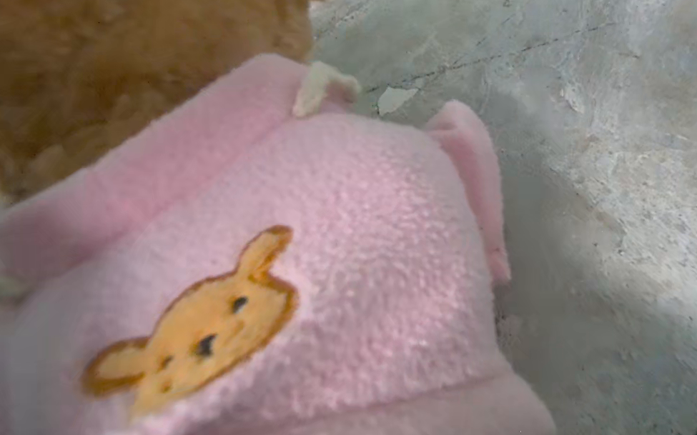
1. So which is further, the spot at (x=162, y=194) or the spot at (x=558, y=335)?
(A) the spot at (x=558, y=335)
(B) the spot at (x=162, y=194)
A
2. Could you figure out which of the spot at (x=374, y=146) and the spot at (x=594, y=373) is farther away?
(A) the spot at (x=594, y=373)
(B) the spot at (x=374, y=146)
A
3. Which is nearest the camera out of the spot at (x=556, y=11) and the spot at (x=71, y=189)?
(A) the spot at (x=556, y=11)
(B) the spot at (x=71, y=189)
B
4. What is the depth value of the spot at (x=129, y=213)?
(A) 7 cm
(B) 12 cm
B
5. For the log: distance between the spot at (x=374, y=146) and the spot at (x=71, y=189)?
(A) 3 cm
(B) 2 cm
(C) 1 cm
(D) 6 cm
D
